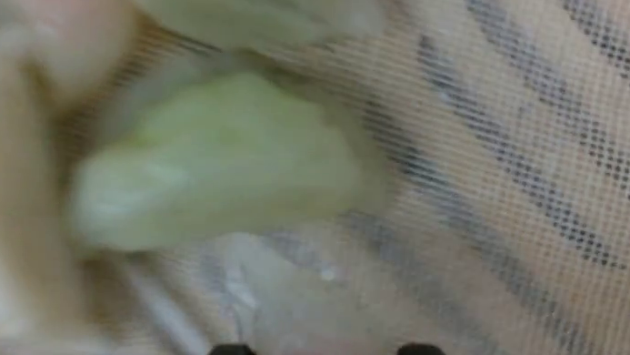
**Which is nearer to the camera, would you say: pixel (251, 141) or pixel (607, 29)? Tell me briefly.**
Should be pixel (251, 141).

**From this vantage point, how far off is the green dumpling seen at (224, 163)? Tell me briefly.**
Around 134 mm.

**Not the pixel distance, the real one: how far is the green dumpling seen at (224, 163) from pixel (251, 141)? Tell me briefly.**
Estimated: 6 mm.

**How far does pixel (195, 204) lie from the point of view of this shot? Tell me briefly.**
134 mm or so.

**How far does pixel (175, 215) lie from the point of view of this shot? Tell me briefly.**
134 mm, roughly.

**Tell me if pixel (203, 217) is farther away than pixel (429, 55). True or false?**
false

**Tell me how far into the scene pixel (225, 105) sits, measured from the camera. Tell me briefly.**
Estimated at 136 mm.

